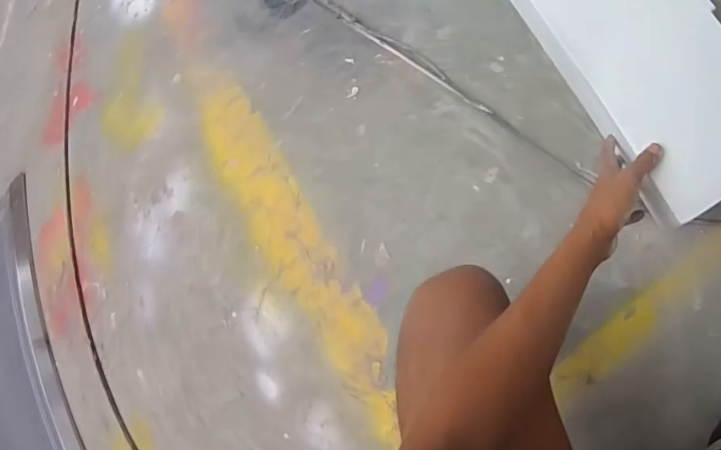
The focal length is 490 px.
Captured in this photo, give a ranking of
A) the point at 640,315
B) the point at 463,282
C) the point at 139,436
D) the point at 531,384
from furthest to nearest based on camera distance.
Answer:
the point at 139,436 > the point at 640,315 > the point at 463,282 > the point at 531,384

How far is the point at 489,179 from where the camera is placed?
29.49 inches

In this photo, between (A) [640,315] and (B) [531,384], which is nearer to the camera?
(B) [531,384]

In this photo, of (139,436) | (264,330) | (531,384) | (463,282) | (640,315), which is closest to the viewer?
(531,384)

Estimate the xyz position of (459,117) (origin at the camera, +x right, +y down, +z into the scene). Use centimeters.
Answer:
(16.0, -17.7, 78.4)

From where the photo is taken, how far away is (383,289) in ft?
2.586

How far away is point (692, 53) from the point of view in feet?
1.424

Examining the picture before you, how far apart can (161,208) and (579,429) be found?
0.903 m

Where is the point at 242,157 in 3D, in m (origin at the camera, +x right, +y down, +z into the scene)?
(-0.238, -0.125, 0.949)

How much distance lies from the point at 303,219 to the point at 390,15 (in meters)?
0.407

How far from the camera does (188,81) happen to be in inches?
41.08

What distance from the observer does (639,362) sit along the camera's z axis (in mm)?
616

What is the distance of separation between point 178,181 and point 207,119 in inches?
5.69

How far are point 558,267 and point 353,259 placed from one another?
0.440 metres

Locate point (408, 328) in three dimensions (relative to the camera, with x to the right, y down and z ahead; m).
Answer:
(0.046, 0.106, 0.498)

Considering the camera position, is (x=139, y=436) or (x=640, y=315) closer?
(x=640, y=315)

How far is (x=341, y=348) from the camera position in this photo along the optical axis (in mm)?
800

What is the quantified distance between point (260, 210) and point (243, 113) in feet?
0.673

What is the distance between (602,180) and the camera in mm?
473

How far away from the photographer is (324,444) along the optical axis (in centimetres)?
80.3

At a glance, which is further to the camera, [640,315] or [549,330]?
[640,315]

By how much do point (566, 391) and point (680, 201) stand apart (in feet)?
1.160

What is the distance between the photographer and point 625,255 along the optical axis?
2.126 feet
